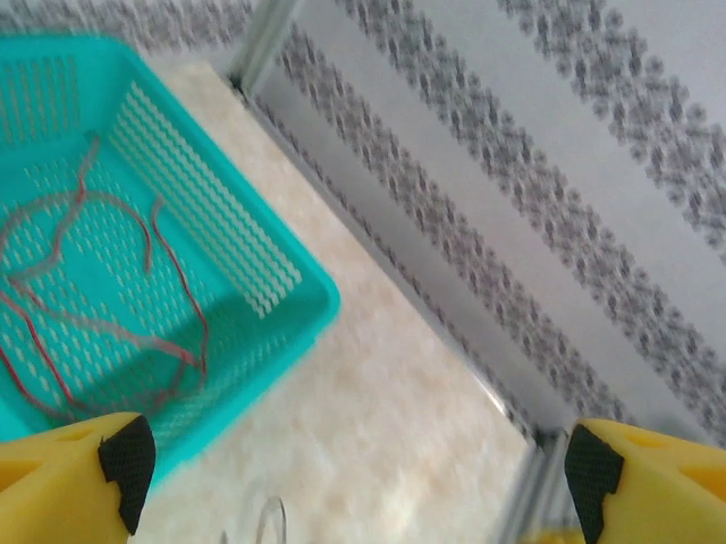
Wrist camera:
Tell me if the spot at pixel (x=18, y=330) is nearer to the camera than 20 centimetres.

No.

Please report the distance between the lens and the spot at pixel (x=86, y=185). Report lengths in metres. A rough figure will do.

0.44 metres.

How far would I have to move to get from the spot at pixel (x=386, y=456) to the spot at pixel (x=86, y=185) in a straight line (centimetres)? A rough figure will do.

42 centimetres.

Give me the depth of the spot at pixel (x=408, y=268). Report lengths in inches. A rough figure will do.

27 inches.

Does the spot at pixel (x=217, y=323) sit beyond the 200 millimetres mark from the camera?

Yes.

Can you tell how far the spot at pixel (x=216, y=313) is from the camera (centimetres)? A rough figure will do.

45 centimetres.

